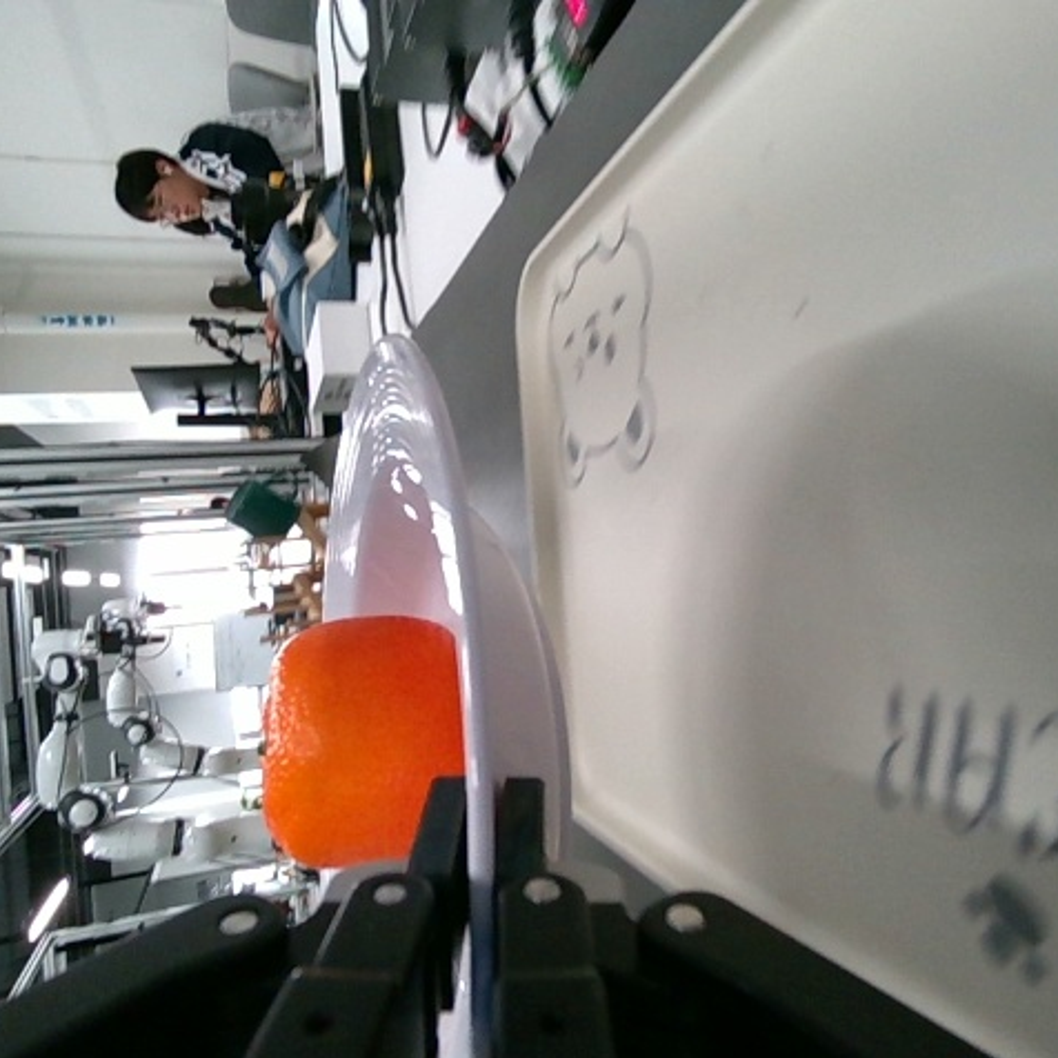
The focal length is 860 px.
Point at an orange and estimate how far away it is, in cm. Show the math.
Location: (365, 690)
Edge pixels: (363, 619), (363, 861)
Apparent size = 861 - 619 = 242 px
Actual size ≈ 5.5 cm
Depth = focal length × actual size / apparent size = 860 × 5.5 / 242 = 19.5 cm
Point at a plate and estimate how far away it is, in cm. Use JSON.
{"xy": [414, 550], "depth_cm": 25.9}
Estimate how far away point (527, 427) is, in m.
0.439
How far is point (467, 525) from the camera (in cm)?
15.9
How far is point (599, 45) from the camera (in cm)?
36.1
